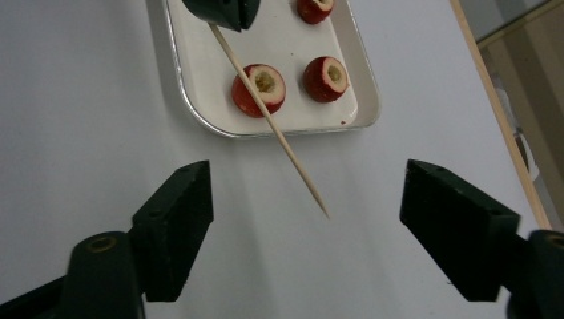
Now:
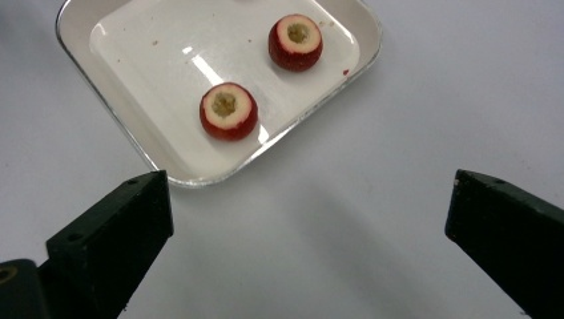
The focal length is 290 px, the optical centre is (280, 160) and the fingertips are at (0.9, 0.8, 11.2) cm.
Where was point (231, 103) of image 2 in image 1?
[264, 86]
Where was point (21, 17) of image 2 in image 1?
out of view
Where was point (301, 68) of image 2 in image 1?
[320, 98]
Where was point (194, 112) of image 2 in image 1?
[228, 73]
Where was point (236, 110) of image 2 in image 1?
[271, 93]
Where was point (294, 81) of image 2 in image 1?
[309, 105]
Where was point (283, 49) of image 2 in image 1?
[321, 77]
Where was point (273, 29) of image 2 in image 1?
[319, 59]
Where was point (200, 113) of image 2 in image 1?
[241, 75]
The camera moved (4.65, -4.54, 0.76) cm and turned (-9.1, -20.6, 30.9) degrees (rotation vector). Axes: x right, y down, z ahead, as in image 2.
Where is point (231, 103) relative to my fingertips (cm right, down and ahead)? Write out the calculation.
Same point in image 1: (264, 86)
Lens distortion: small
Without the rotation = (264, 86) rotated by (9.1, 20.6, -30.9) degrees = (315, 26)
Disparity in x = 315 - 231 = 84 px
Pixels from centre = 315 - 280 = 35 px
Depth = (focal length * move right - pixels from centre * move ahead) / disparity = (290 * 4.65 - 35 * 0.76) / 84 = (1348.5 - 26.6) / 84 = 1321.9 / 84 = 15.7 cm
Right of the camera = (x - centre x) * depth / focal length = (231 - 280) * 15.7 / 290 = -2.7 cm
Down from the camera = (y - centre y) * depth / focal length = (103 - 160) * 15.7 / 290 = -3.1 cm
Offset = (right, down, depth) - fingertips = (-2.7, -3.1, 15.7) - (0.9, 0.8, 11.2) = (-3.6, -3.9, 4.5) cm
If I closed now, would that point be between the fingertips? no
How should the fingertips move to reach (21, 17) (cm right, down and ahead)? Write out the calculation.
Same point in image 1: out of view, so can't triangulate
Depth by eye ~ 18.7 cm
Right of the camera = (x - centre x) * depth / focal length = (21 - 280) * 18.7 / 290 = -16.7 cm
Down from the camera = (y - centre y) * depth / focal length = (17 - 160) * 18.7 / 290 = -9.2 cm
Offset = (right, down, depth) - fingertips = (-16.7, -9.2, 18.7) - (0.9, 0.8, 11.2) = (-17.6, -10.0, 7.5) cm
If I closed now, would that point be between the fingertips? no
